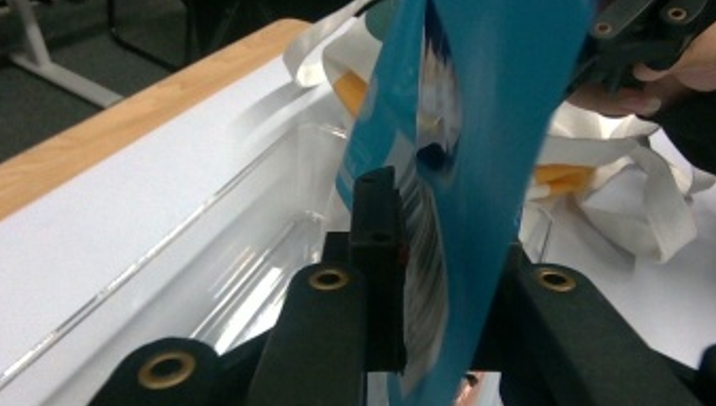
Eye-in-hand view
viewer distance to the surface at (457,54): 75 mm
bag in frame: true
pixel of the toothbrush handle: not visible
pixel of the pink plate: no pink plate visible
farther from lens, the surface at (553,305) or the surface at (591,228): the surface at (591,228)
